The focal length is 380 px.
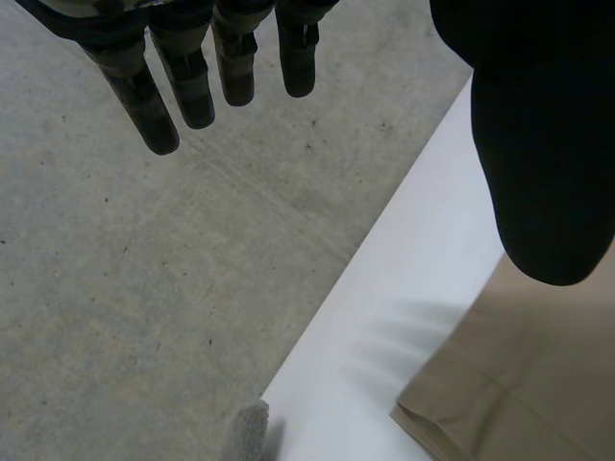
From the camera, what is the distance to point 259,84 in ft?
1.83

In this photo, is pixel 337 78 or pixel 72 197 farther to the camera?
pixel 337 78

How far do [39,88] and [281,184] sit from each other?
330mm

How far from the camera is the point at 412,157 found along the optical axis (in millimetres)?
621

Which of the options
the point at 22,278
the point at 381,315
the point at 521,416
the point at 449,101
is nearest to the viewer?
the point at 521,416

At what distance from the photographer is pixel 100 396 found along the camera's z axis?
461 mm

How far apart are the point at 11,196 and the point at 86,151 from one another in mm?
101

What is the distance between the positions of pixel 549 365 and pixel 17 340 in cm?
53.3

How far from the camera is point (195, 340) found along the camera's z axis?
1.638 feet

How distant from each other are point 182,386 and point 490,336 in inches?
15.80

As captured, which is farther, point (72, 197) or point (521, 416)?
point (72, 197)

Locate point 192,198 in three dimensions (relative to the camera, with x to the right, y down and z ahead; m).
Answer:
(-0.158, -0.048, 0.515)

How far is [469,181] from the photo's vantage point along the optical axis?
0.39 m

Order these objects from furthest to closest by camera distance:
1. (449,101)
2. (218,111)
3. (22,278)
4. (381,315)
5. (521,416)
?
(449,101), (218,111), (22,278), (381,315), (521,416)

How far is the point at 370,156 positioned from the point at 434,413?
43.7cm

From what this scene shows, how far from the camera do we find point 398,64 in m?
0.63

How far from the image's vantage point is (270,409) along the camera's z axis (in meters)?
0.46

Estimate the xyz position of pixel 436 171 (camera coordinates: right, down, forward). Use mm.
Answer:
(170, -83, 499)

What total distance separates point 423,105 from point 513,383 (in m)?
0.54

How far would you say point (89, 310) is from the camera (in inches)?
18.37

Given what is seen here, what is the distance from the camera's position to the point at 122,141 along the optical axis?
1.627 feet

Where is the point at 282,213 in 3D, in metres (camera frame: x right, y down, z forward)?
(-0.038, -0.029, 0.549)

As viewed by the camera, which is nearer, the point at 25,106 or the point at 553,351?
the point at 553,351
